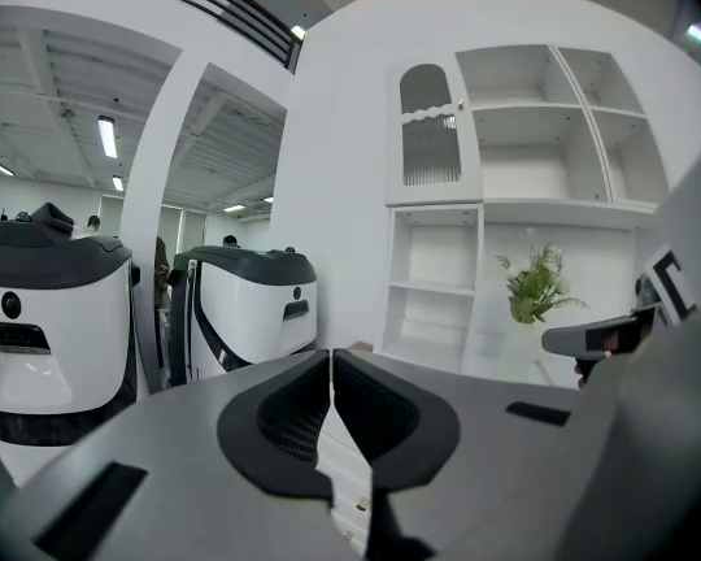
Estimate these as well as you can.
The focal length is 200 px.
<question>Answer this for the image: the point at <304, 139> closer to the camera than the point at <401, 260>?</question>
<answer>no</answer>
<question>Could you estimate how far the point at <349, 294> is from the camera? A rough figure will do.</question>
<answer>1013mm</answer>
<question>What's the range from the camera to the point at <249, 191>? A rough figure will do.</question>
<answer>3879mm</answer>
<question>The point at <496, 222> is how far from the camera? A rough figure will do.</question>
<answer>649mm</answer>
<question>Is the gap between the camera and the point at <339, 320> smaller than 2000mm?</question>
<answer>yes</answer>
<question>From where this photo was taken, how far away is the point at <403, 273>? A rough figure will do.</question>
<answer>751mm</answer>
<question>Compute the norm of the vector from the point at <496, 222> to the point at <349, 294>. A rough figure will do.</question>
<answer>729mm</answer>
